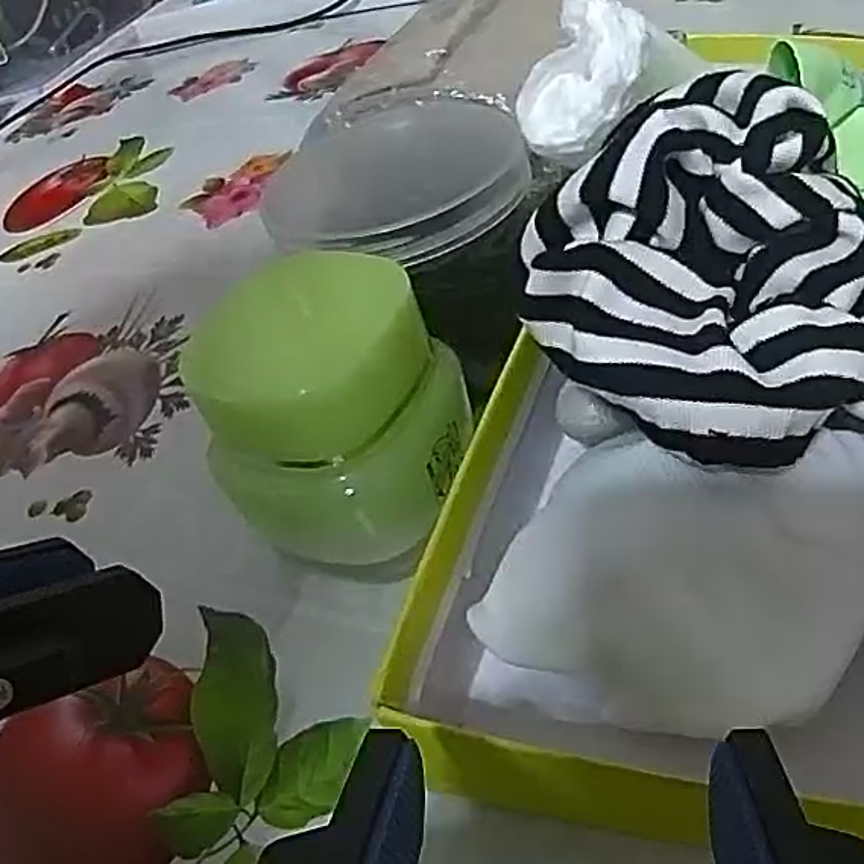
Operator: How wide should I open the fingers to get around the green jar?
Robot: around 56 mm
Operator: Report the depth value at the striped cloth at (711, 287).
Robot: around 163 mm
